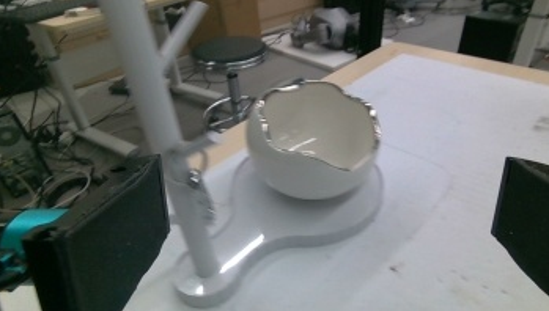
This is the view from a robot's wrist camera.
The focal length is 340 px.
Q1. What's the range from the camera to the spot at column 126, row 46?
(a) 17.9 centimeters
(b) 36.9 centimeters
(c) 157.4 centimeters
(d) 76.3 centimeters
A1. (a) 17.9 centimeters

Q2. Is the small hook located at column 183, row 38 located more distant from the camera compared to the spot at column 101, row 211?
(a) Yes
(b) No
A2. (a) Yes

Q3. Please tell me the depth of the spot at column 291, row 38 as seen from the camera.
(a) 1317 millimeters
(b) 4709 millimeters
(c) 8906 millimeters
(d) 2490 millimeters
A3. (d) 2490 millimeters

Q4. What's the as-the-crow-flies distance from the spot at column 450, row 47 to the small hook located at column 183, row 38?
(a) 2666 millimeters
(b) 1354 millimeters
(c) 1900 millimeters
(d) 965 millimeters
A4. (a) 2666 millimeters

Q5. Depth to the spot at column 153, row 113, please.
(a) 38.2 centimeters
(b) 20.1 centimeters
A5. (b) 20.1 centimeters

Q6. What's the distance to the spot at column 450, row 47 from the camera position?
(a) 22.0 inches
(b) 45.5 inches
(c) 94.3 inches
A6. (c) 94.3 inches

